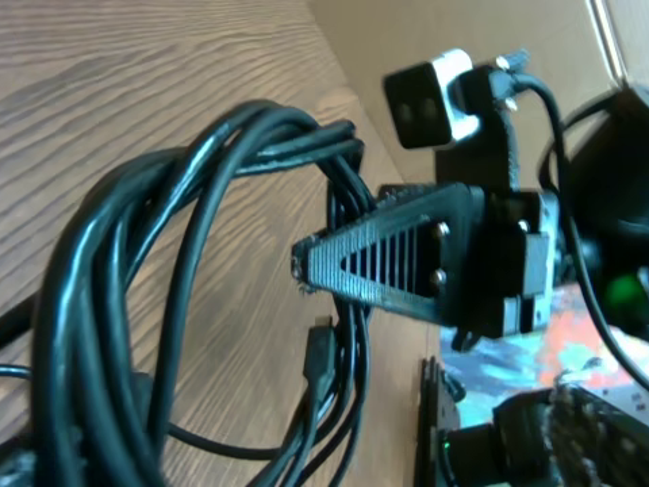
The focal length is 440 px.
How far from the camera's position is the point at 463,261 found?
0.642ft

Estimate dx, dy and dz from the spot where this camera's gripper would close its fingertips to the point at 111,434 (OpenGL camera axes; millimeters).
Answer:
(-44, 0, 16)

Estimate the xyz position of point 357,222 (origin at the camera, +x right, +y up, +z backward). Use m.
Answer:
(0.014, 0.009, -0.181)

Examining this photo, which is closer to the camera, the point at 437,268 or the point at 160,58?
the point at 437,268

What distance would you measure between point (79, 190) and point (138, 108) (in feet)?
0.311

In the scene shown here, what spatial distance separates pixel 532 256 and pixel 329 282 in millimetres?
88

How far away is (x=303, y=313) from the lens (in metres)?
0.410

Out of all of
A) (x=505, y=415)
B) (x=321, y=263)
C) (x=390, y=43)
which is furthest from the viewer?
(x=390, y=43)

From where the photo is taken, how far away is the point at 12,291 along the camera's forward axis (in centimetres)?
21.2

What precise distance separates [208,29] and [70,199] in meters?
0.286

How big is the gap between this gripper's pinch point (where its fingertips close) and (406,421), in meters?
0.452

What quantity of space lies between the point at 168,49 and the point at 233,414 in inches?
11.96

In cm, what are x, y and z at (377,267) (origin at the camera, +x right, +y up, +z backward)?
(2.3, -1.0, -18.4)

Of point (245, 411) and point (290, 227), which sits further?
point (290, 227)

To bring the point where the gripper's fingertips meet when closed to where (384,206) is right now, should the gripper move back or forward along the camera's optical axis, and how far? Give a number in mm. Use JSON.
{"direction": "forward", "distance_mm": 98}

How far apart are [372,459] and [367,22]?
28.17 inches

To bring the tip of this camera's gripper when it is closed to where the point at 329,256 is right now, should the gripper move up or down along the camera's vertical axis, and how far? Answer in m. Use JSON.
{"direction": "up", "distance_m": 0.029}

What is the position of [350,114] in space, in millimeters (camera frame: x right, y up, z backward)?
(48, 228, -775)

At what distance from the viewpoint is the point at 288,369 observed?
359 mm

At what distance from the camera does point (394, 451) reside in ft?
1.485

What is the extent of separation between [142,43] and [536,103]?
69.2 centimetres

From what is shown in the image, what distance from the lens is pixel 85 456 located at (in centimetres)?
7.5

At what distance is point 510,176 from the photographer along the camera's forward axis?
20.7cm

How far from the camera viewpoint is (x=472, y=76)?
197 mm

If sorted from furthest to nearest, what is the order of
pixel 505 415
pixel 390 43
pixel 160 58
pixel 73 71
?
pixel 390 43
pixel 505 415
pixel 160 58
pixel 73 71

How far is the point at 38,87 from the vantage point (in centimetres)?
26.4

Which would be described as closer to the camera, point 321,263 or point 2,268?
point 321,263
